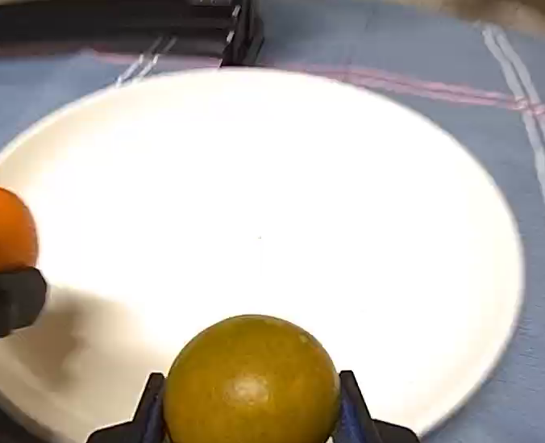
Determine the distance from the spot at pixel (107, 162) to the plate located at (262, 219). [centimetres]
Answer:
around 9.7 centimetres
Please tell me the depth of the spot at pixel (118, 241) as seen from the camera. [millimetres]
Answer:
around 231 millimetres
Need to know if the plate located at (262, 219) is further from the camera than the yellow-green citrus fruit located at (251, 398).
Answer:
yes
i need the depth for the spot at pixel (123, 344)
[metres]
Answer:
around 0.187 metres
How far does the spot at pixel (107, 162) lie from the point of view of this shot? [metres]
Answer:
around 0.270 metres
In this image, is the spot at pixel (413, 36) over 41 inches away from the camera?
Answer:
no
